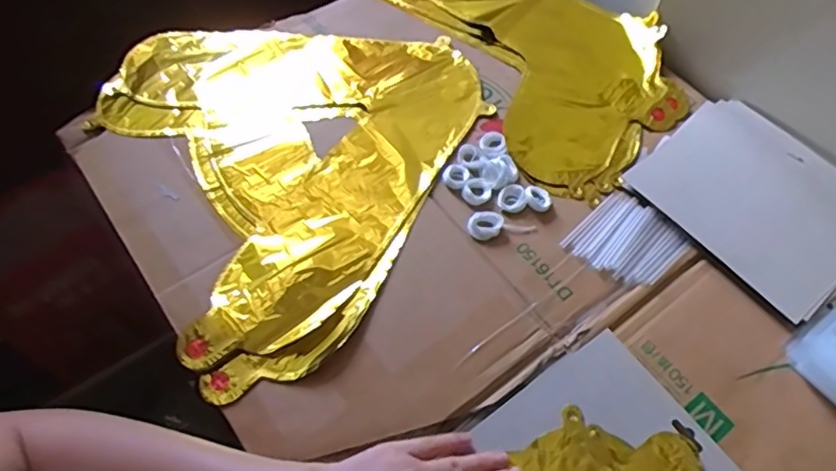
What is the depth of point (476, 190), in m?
0.573
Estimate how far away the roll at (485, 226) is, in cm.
55.4
